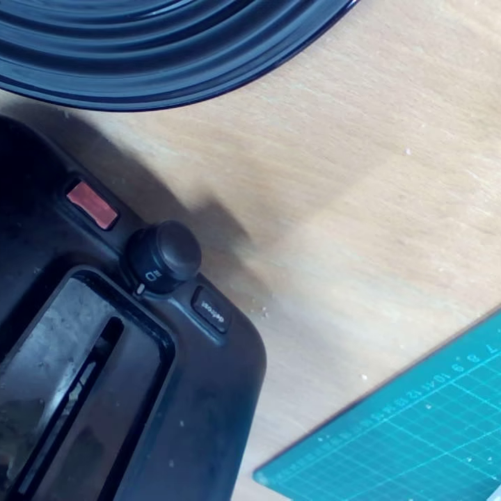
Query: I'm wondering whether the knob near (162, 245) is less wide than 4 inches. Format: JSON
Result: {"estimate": true}
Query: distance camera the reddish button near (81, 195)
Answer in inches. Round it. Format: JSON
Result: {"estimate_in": 11}
